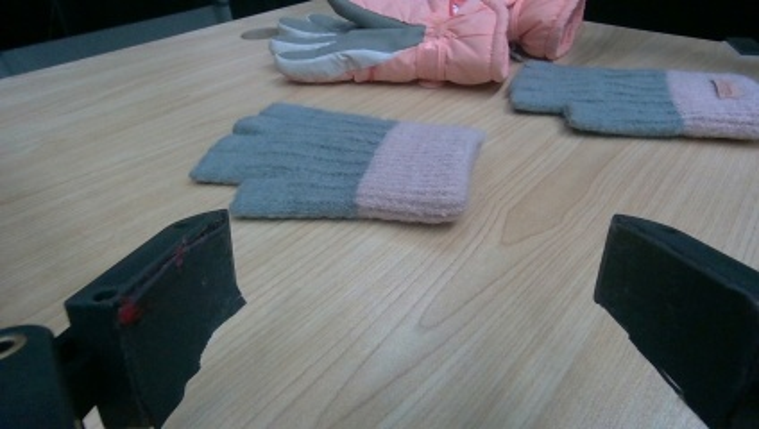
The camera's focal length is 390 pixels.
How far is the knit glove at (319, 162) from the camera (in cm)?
22.3
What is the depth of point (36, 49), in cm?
117.6
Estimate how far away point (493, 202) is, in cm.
19.8
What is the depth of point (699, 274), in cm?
6.5
